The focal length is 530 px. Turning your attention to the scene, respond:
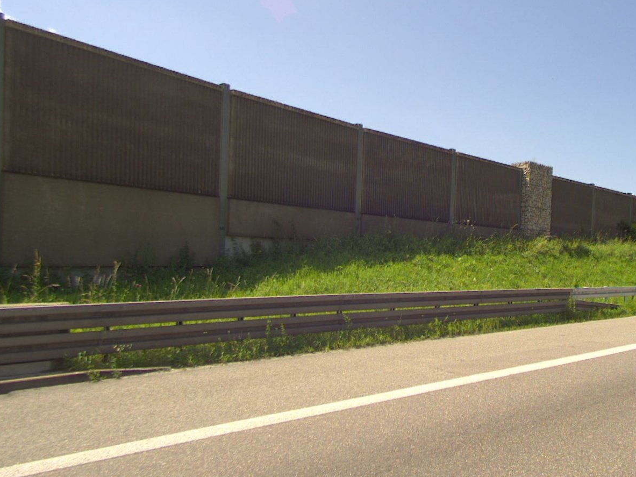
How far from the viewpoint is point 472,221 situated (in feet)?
70.3

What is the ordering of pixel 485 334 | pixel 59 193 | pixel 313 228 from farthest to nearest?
pixel 313 228, pixel 59 193, pixel 485 334

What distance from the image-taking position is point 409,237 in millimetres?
17716

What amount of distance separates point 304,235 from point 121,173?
5.35m

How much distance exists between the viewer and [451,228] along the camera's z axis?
63.4 feet

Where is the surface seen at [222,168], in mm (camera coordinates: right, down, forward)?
(-2424, -1743, 14446)

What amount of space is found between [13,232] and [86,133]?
2417mm

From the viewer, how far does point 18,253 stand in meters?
11.1

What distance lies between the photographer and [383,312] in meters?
10.3

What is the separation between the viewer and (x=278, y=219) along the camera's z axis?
15419 mm

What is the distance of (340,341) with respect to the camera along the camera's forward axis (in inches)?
370

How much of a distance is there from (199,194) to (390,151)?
7.39 metres

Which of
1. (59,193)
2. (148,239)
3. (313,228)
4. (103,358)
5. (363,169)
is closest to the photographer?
(103,358)

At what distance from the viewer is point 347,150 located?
56.9ft

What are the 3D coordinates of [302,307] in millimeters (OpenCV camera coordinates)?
(-238, 1147, 9305)

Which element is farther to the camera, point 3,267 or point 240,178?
point 240,178

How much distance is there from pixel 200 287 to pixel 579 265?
1715cm

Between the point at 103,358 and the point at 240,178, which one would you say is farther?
the point at 240,178

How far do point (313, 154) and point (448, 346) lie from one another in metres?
8.64

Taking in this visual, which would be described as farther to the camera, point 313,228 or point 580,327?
point 313,228

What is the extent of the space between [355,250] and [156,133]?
20.6 ft

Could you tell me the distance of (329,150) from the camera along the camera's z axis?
1673cm

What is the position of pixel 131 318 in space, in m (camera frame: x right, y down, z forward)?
(-2.56, 1.08, 7.77)
